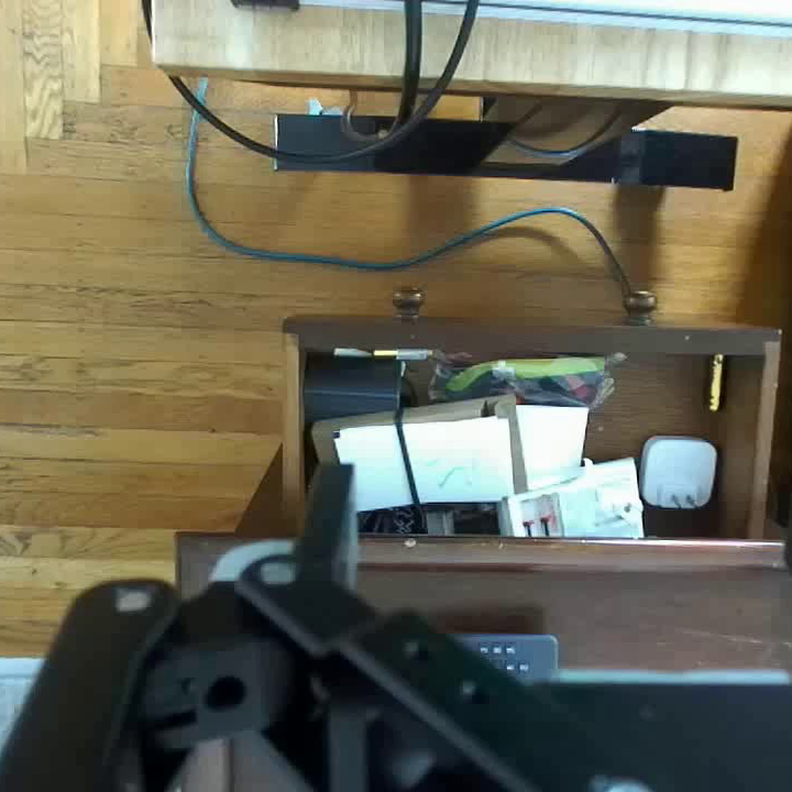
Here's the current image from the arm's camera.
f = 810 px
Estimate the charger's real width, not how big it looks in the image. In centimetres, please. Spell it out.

seven centimetres

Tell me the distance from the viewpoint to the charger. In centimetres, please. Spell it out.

sixty-eight centimetres

